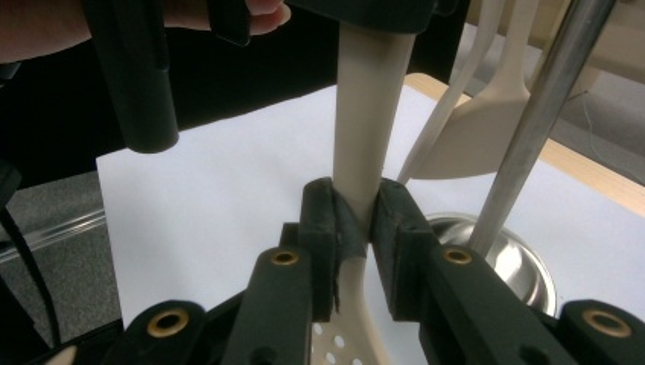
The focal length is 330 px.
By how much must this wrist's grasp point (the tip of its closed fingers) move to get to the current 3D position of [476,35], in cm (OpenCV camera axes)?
(7.7, -8.8, 6.9)

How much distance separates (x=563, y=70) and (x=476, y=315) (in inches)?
6.81

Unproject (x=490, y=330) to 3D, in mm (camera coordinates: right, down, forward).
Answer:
(27, 24, 53)

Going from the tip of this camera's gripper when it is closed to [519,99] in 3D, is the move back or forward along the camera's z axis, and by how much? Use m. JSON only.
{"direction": "forward", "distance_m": 0.113}

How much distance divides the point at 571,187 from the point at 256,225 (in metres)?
0.38

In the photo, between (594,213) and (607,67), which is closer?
(594,213)

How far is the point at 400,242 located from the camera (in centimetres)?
7.9

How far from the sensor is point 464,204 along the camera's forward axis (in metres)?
0.38

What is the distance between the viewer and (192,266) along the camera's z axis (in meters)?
0.32

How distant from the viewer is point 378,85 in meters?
0.07

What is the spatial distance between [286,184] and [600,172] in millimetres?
426

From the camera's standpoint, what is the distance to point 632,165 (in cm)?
148.8

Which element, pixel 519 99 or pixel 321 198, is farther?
pixel 519 99

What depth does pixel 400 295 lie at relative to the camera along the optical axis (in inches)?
3.20

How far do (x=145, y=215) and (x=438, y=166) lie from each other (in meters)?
0.32

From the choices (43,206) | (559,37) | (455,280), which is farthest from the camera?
(43,206)

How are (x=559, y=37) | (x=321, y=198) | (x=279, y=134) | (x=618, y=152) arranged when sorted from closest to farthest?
(x=321, y=198)
(x=559, y=37)
(x=279, y=134)
(x=618, y=152)

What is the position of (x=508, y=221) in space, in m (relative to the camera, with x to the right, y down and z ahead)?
(0.204, 0.042, 0.359)

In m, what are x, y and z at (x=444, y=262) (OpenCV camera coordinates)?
(0.027, 0.017, 0.071)

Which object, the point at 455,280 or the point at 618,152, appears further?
the point at 618,152

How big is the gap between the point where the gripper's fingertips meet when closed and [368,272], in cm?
22.2

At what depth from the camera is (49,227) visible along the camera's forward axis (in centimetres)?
124.6

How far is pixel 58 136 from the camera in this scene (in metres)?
1.04

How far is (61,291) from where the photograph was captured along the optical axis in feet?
3.46

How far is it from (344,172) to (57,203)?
65.15 inches

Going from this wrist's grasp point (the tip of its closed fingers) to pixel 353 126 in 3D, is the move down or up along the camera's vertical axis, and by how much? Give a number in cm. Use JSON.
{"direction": "up", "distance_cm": 2.0}

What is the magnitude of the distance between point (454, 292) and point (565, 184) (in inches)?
17.12
